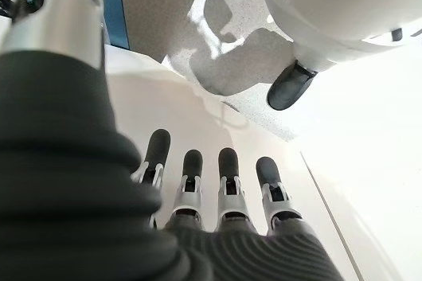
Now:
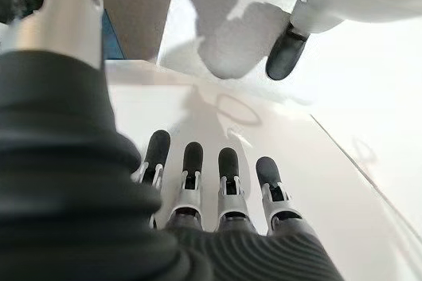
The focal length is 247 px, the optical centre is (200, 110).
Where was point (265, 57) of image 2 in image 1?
[269, 84]
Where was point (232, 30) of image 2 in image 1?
[243, 49]
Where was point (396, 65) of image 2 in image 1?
[398, 125]
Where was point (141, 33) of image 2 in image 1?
[154, 31]
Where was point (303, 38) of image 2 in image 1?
[309, 73]
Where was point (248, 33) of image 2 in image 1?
[258, 56]
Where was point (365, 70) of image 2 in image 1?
[367, 122]
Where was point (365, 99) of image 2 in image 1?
[359, 150]
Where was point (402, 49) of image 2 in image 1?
[408, 111]
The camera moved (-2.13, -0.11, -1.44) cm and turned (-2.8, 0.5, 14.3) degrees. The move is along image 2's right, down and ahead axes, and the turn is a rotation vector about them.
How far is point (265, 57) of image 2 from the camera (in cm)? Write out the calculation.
Match in image 1: (269, 84)
Lens distortion: small
With the camera's turn undone = (269, 84) rotated by (2.8, -0.5, -14.3) degrees = (257, 56)
Disparity in x = 257 − 265 = -8 px, too small to triangulate
Depth ≈ 64.3 cm
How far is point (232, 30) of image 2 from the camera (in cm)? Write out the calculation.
Match in image 1: (243, 49)
Lens distortion: small
With the camera's turn undone = (243, 49) rotated by (2.8, -0.5, -14.3) degrees = (223, 28)
Disparity in x = 223 − 232 = -9 px, too small to triangulate
Depth ≈ 63.6 cm
